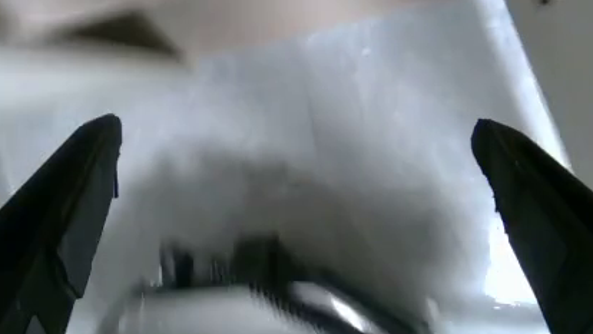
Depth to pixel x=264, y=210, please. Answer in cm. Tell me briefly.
About 74.2 centimetres.
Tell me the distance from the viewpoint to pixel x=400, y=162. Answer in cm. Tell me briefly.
Roughly 69.2 centimetres.
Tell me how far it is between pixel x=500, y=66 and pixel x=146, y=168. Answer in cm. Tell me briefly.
Approximately 55.0 centimetres.
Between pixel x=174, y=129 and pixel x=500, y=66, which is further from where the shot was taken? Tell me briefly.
I'd go with pixel x=174, y=129.
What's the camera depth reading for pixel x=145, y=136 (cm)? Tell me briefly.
Estimated at 75.6 centimetres.
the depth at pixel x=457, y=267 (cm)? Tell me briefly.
70.3 centimetres, roughly.
